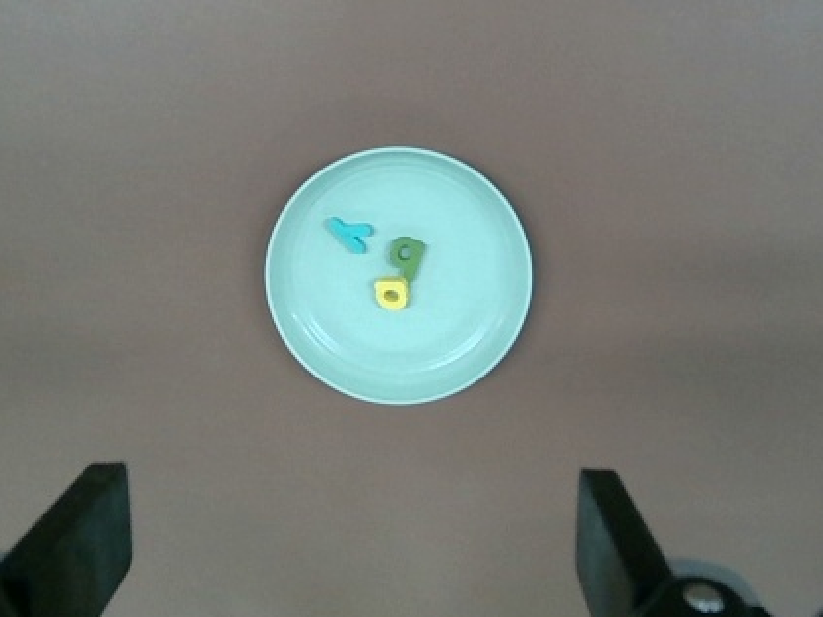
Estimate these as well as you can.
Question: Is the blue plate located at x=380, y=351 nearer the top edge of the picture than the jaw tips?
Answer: Yes.

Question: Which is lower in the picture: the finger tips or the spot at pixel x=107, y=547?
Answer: The spot at pixel x=107, y=547.

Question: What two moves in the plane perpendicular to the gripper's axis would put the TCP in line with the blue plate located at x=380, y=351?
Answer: Left 0.3 in, then down 4.0 in.

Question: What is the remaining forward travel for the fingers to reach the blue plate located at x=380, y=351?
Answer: 16.7 in.

